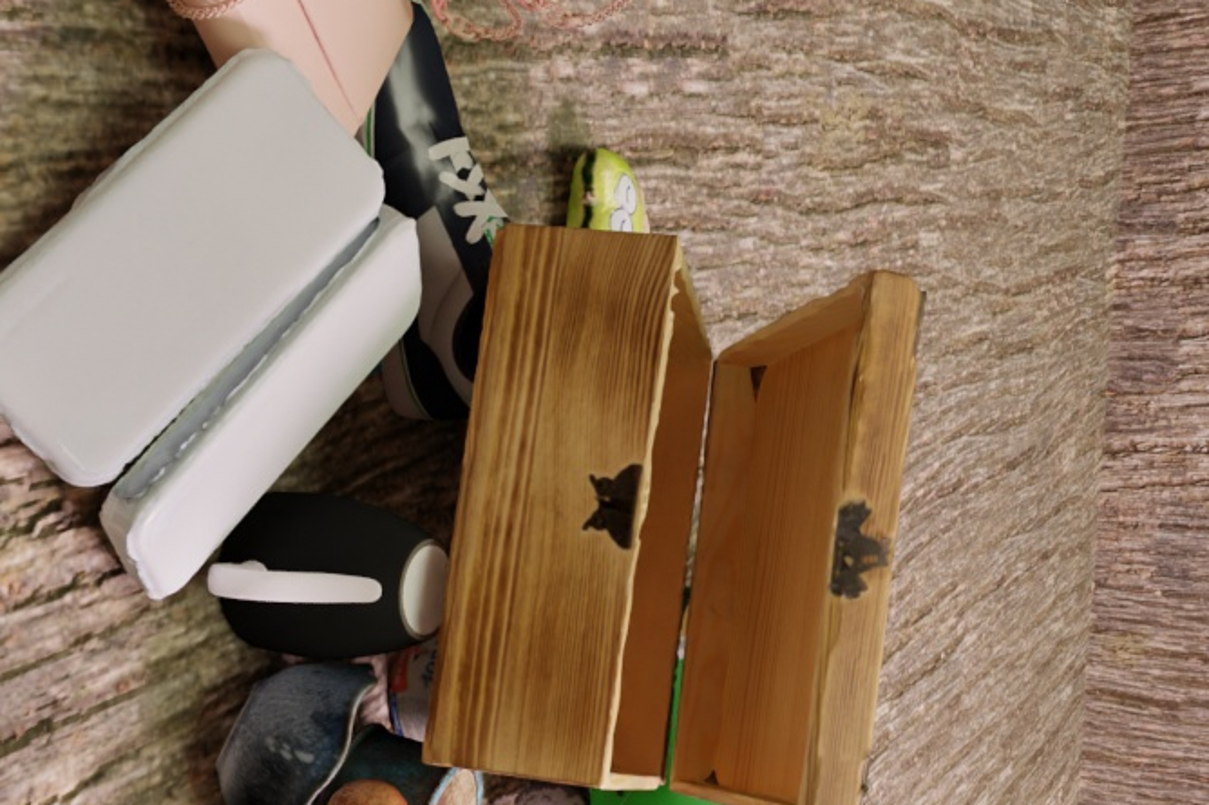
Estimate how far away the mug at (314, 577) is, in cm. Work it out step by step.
Edges: (209, 573), (448, 572)
Real size ≈ 12.0 cm
Size in pixels = √((448 − 209)² + (573 − 572)²) = 239 px
Focal length ≈ 1660 px
Distance = focal length × real size ÷ size in pixels = 1660 × 12.0 ÷ 239 = 83.3 cm
